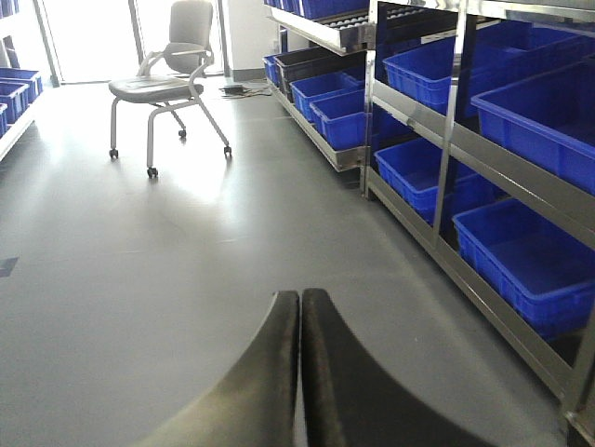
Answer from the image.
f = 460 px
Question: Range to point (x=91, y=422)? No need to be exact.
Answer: 117 centimeters

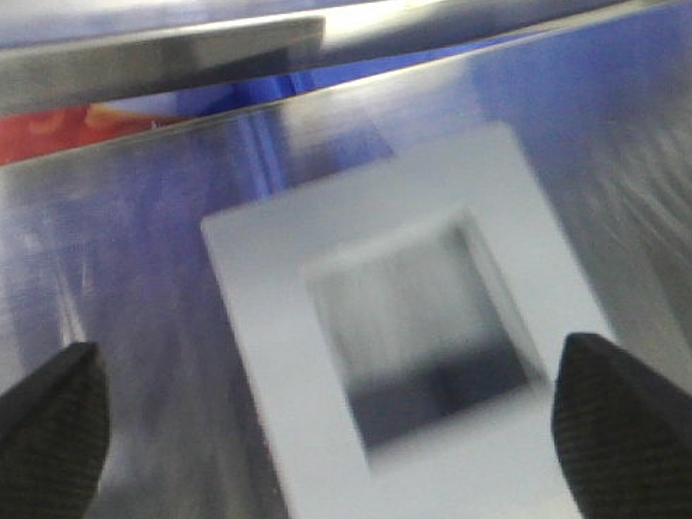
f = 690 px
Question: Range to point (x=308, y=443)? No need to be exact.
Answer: 17 centimeters

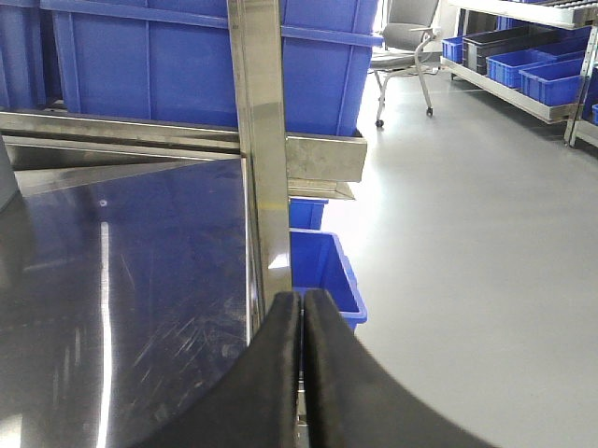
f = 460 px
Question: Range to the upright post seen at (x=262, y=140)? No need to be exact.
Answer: 64 centimeters

